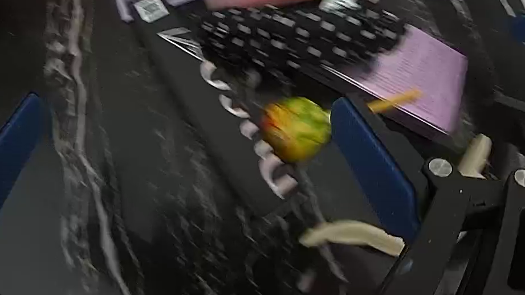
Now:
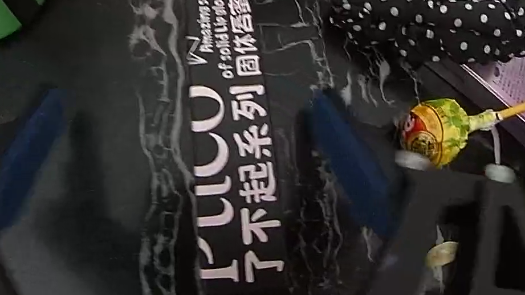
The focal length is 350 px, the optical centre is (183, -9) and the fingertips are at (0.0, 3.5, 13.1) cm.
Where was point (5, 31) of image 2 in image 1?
out of view
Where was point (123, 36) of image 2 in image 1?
[40, 67]
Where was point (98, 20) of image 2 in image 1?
[22, 57]
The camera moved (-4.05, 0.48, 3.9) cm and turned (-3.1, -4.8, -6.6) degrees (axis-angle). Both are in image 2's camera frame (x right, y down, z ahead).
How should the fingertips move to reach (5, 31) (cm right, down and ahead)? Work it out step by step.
Match in image 1: out of view, so can't triangulate
Estimated depth ≈ 13.8 cm
Right of the camera ≈ -7.7 cm
Down from the camera ≈ 1.7 cm
From the fingertips = (right, down, depth) − fingertips = (-7.7, 1.7, 13.8) − (0.0, 3.5, 13.1) = (-7.7, -1.8, 0.7) cm
Would the fingertips close on that exact spot? no
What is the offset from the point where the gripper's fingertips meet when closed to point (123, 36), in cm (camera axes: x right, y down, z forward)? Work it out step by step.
Match in image 1: (40, 67)
Lens distortion: too large to triangulate
Estimated depth ≈ 14.4 cm
Right of the camera = (x − centre x) × depth ÷ focal length = (123 − 183) × 14.4 ÷ 350 = -2.5 cm
Down from the camera = (y − centre y) × depth ÷ focal length = (36 − (-9)) × 14.4 ÷ 350 = 1.9 cm
From the fingertips = (right, down, depth) − fingertips = (-2.5, 1.9, 14.4) − (0.0, 3.5, 13.1) = (-2.5, -1.6, 1.3) cm
Would the fingertips close on that exact spot? no
